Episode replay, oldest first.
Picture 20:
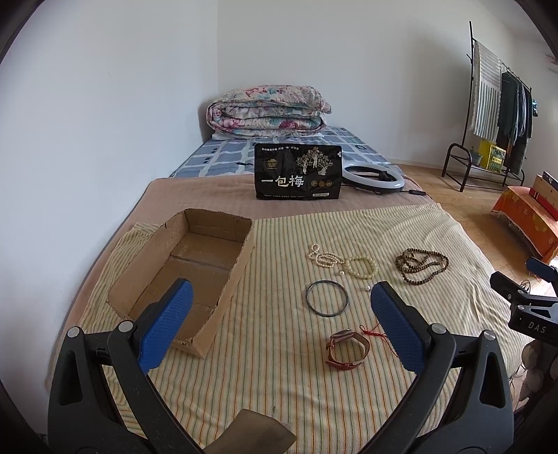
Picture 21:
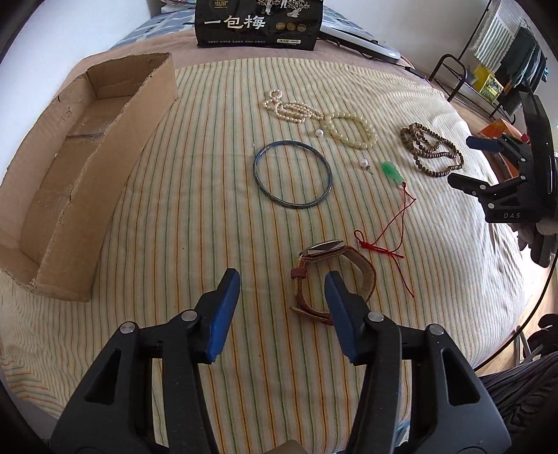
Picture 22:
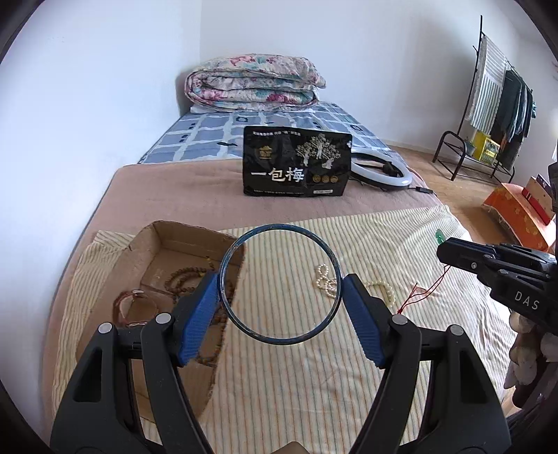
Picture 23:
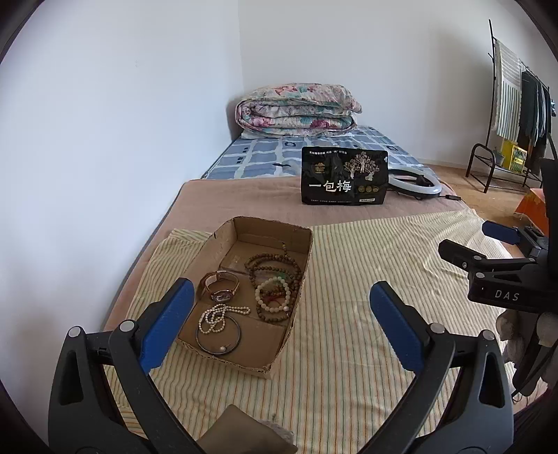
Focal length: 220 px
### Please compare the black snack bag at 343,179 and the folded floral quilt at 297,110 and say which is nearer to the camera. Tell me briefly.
The black snack bag, it seems.

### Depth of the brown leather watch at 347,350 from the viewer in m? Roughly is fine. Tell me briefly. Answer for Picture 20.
0.25 metres from the camera.

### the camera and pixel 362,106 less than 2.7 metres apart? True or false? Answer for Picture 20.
true

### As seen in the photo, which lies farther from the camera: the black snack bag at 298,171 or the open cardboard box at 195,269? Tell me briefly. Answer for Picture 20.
Looks like the black snack bag.

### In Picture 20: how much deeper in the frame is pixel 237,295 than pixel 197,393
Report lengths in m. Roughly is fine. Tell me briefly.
Something like 0.14 metres.

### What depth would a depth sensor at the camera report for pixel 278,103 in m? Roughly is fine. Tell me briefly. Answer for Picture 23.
It's roughly 1.09 metres from the lens.

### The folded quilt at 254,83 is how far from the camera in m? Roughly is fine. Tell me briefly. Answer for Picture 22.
Roughly 0.95 metres from the viewpoint.

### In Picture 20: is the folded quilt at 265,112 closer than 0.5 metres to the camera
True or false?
false

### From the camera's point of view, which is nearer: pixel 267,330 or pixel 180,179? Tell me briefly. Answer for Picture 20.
Pixel 267,330 is nearer the lens.

